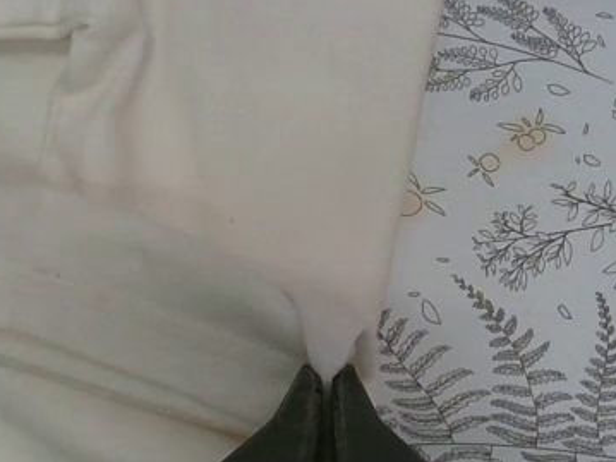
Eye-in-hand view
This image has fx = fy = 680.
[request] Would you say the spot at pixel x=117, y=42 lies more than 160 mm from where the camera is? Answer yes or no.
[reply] Yes
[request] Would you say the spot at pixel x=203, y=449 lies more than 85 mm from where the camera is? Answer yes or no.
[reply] Yes
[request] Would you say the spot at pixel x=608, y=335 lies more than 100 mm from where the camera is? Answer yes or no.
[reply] Yes
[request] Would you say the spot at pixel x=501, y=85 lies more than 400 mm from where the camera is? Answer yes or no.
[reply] No
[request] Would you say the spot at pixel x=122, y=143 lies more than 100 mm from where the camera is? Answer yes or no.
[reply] Yes
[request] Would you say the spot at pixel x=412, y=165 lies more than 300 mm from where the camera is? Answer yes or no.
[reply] No
